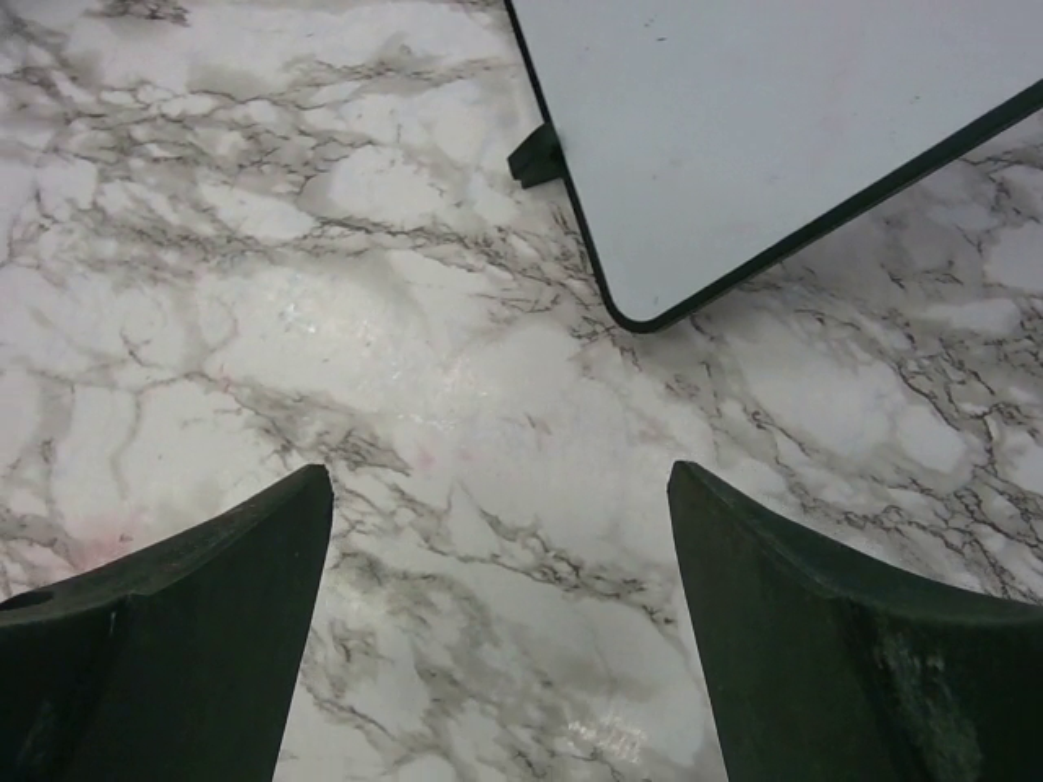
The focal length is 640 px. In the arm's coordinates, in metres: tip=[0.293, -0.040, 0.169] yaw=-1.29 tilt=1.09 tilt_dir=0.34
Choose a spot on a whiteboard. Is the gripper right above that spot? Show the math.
Whiteboard: pixel (729, 129)
Going straight down, the gripper lands at: (555, 506)
Gap right in the image ≈ 0.075 m
Gap up in the image ≈ 0.133 m
Image right, in the arm's axes = (cos(yaw), sin(yaw)) = (cos(-1.29), sin(-1.29)) = (0.277, -0.961)
Image up, in the arm's axes = (-sin(yaw), cos(yaw)) = (0.961, 0.277)
Move = gap right · image right + gap up · image up = 0.075 · (0.277, -0.961) + 0.133 · (0.961, 0.277) = (0.149, -0.035) m
Target = tip + move = (0.293, -0.040) + (0.149, -0.035) = (0.442, -0.075) m
Length of the move = √(0.149² + (-0.035)²) = 0.153 m
Lined up (within 0.02 m)? 0.153 ≥ 0.02, so no
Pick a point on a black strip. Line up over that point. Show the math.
Black strip: pixel (849, 212)
Going straight down, the gripper lands at: (555, 506)
Gap right in the image ≈ 0.105 m
Gap up in the image ≈ 0.086 m
Image right, in the arm's axes = (cos(yaw), sin(yaw)) = (cos(-1.29), sin(-1.29)) = (0.277, -0.961)
Image up, in the arm's axes = (-sin(yaw), cos(yaw)) = (0.961, 0.277)
Move = gap right · image right + gap up · image up = 0.105 · (0.277, -0.961) + 0.086 · (0.961, 0.277) = (0.112, -0.077) m
Target = tip + move = (0.293, -0.040) + (0.112, -0.077) = (0.405, -0.117) m
Length of the move = √(0.112² + (-0.077)²) = 0.136 m
Lined up to begin with (within 0.02 m)? 0.136 ≥ 0.02, so no
